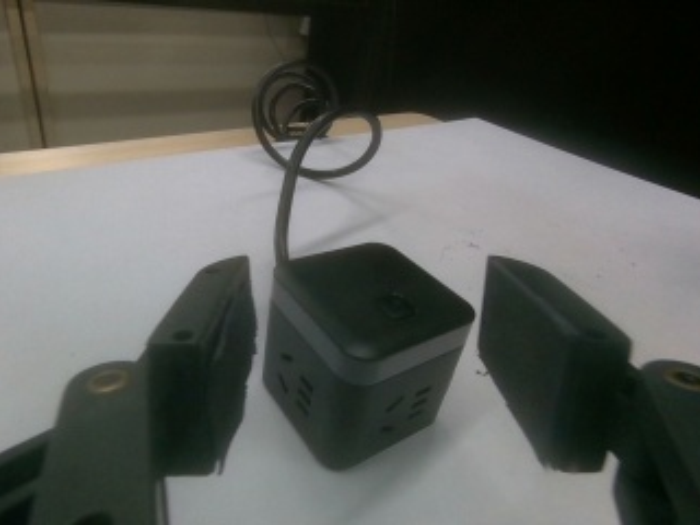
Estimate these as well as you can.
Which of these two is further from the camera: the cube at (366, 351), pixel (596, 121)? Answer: I think pixel (596, 121).
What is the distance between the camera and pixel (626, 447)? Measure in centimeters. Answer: 7.2cm.
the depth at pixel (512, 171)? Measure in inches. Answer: It's about 19.9in away.
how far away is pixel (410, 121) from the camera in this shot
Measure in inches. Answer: Approximately 26.9in.
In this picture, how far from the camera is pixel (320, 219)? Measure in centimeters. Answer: That's 33.9cm.
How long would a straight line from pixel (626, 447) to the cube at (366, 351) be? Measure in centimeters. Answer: Roughly 8.4cm.
